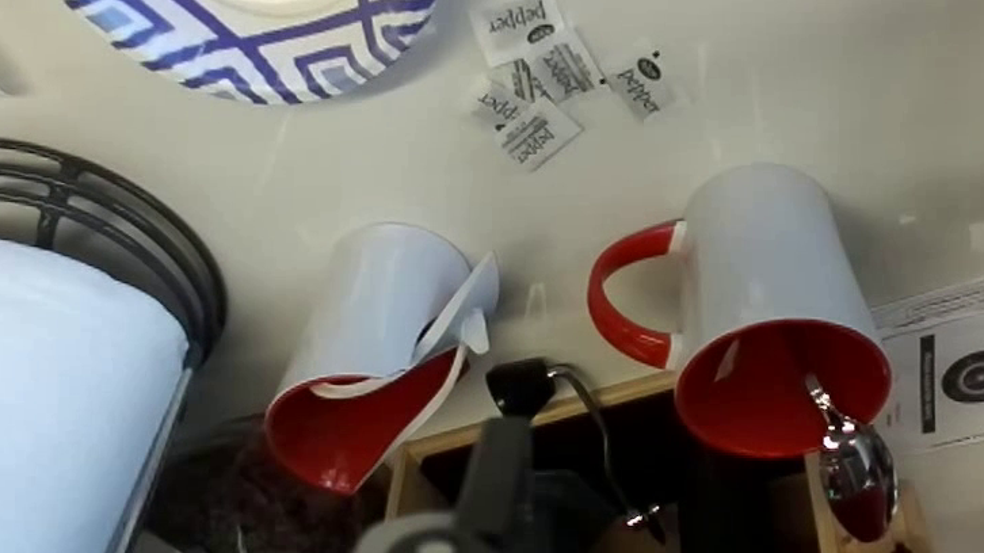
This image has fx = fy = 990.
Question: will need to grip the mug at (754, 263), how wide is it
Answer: About 3.5 inches.

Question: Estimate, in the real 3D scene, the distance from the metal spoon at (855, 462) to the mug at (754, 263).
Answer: I'd say 3.7 inches.

